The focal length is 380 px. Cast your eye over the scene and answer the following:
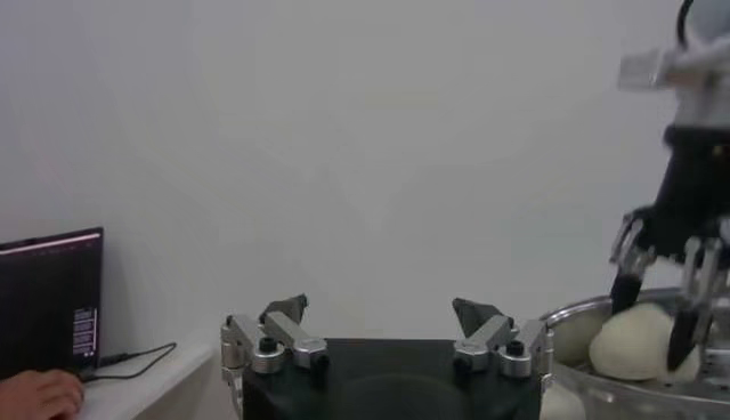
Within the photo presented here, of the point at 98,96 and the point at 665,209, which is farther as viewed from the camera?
the point at 98,96

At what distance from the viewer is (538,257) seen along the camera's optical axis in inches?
25.34

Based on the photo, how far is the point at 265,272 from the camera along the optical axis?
2.235 feet

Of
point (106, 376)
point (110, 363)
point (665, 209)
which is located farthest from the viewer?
point (110, 363)

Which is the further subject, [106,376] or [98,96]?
[98,96]

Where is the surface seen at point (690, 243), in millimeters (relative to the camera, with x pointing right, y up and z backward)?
(265, -26, -304)

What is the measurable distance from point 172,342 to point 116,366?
0.296ft

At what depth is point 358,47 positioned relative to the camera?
65.3 cm

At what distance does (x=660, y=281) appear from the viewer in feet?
2.039

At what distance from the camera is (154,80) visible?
68.8 cm

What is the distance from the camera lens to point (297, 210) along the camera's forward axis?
2.214ft

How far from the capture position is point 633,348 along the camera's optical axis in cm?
34.2

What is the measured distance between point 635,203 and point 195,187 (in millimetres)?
770

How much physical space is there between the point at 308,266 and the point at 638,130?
1.988 feet

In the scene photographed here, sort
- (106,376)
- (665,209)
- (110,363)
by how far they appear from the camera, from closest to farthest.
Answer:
(665,209), (106,376), (110,363)

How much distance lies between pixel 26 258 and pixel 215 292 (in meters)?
0.343

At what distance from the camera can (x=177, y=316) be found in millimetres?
691

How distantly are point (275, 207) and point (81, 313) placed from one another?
1.270ft

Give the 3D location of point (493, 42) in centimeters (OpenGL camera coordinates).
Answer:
(21.4, 28.5, -63.1)

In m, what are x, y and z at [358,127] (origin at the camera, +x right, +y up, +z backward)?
(-0.015, 0.148, -0.661)

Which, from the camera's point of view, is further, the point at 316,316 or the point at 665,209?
the point at 316,316

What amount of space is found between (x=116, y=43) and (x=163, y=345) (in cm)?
56.5

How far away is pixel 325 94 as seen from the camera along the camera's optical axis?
2.176ft
